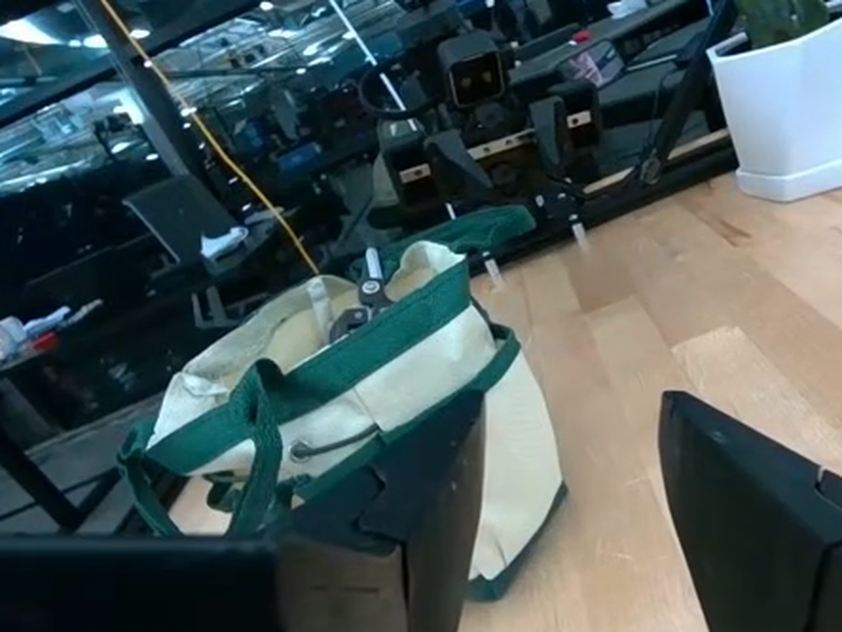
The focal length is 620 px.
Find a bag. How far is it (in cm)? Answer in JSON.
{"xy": [287, 407], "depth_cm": 26.4}
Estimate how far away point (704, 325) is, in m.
0.445
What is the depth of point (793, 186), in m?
0.563
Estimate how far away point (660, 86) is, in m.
1.007
